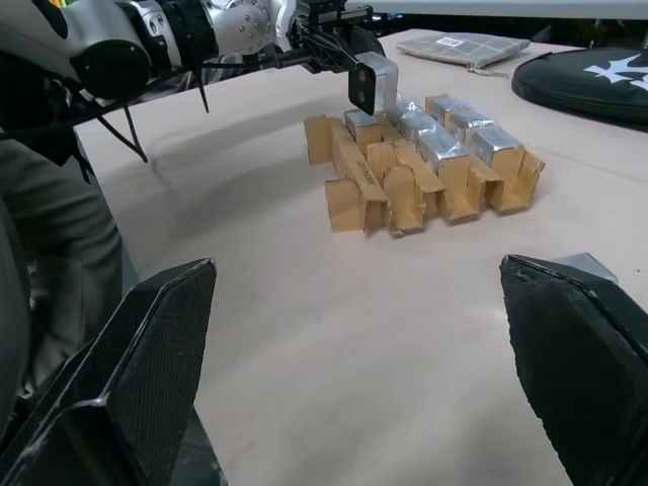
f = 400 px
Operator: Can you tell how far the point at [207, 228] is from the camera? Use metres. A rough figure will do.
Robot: 0.35 m
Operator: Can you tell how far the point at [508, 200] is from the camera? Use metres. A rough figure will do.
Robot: 0.31 m
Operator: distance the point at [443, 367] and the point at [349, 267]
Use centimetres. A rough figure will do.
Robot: 10 cm
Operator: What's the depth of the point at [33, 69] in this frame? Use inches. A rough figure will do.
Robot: 12 in
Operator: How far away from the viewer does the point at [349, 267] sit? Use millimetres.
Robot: 286 mm
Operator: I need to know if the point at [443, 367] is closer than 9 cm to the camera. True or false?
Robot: false
